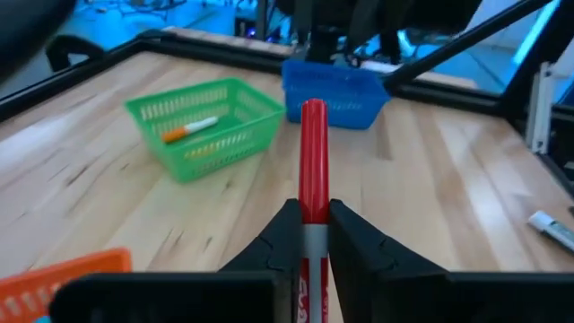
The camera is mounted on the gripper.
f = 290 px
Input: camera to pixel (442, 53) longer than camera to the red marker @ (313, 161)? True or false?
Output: true
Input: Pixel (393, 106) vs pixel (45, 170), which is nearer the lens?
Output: pixel (45, 170)
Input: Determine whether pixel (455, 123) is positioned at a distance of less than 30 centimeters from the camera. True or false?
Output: false
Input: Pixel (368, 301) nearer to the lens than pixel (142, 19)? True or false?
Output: true
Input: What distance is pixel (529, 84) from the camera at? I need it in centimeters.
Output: 49.2
